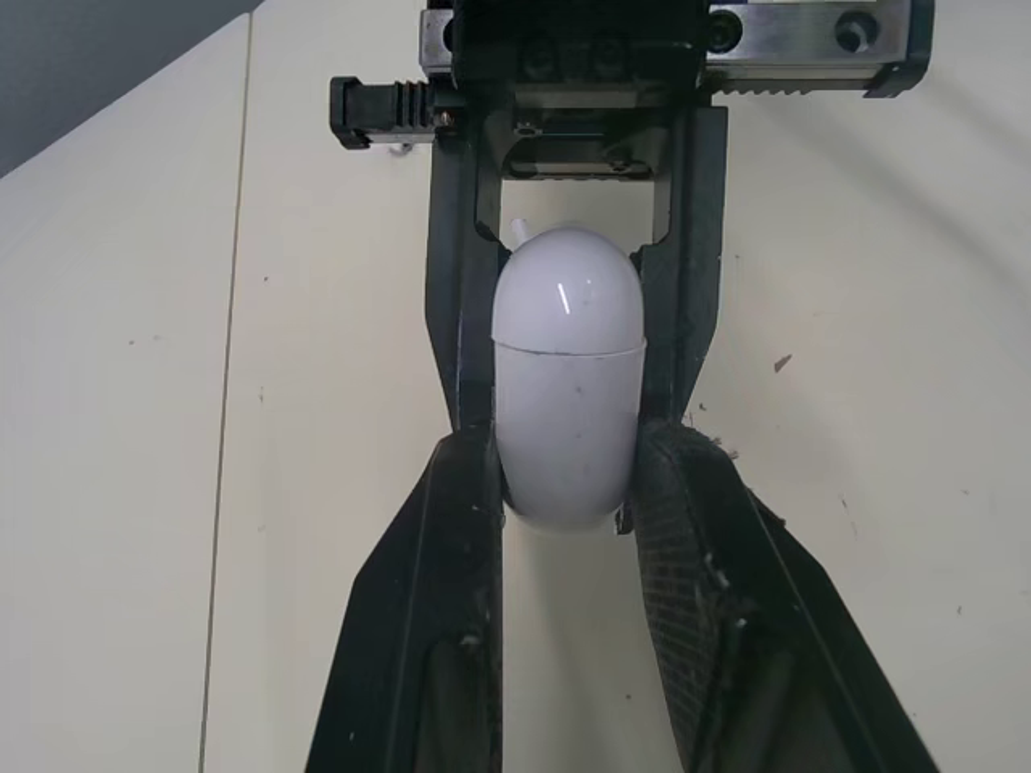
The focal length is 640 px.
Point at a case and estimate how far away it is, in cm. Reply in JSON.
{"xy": [564, 371], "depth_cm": 7.9}
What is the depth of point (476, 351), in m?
0.11
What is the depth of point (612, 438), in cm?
8.3
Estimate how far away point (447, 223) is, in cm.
11.6
